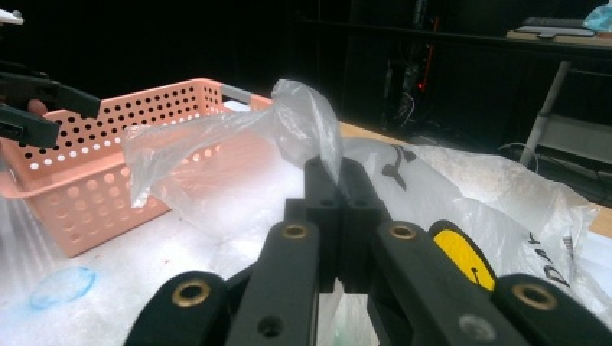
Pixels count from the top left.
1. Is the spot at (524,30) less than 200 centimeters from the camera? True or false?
True.
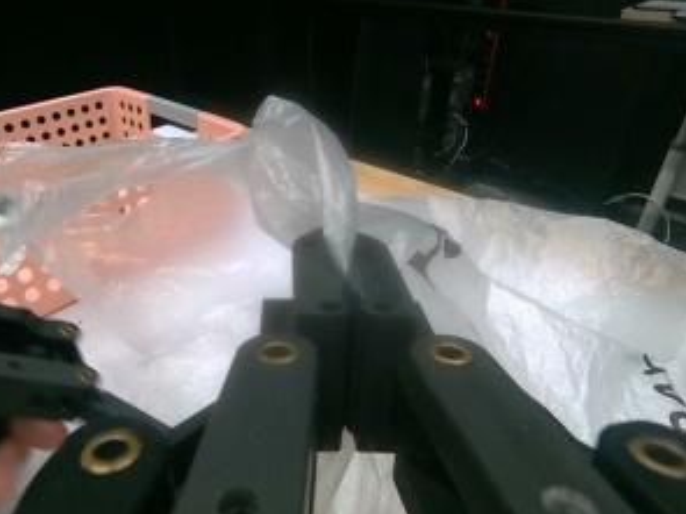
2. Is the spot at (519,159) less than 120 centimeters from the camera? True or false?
False.
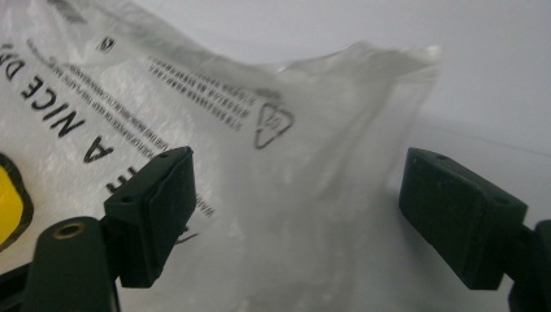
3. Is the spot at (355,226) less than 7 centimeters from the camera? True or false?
False.
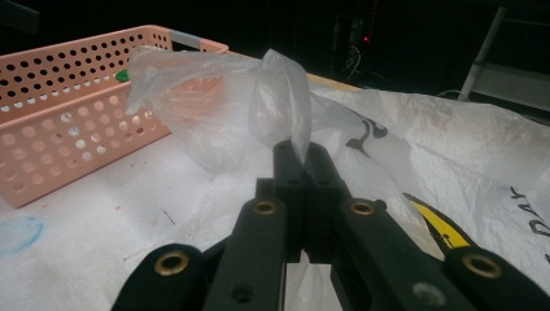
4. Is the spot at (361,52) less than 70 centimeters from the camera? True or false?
False.
